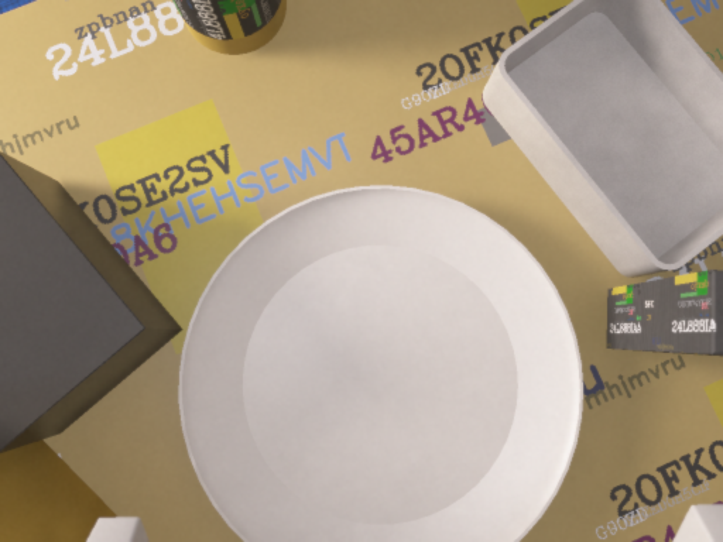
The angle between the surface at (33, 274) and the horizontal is 0 degrees.
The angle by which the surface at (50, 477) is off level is 90 degrees.
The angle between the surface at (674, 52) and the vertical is 0 degrees.
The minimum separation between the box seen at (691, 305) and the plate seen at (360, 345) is 2 cm.
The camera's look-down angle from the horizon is 84 degrees.
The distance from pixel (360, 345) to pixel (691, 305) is 14 cm.
